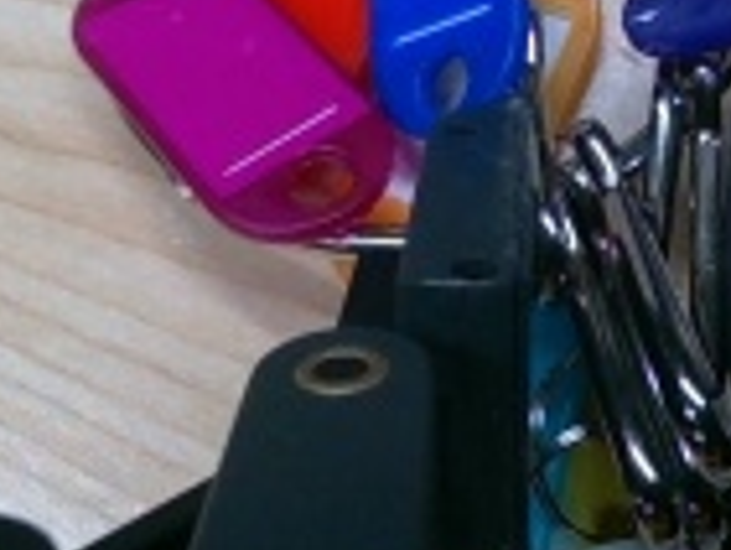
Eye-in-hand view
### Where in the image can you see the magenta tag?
(220, 95)

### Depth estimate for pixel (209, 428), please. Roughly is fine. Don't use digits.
Thirteen centimetres

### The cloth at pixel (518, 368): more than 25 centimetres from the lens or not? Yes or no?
Not in view

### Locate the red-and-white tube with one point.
Not in frame

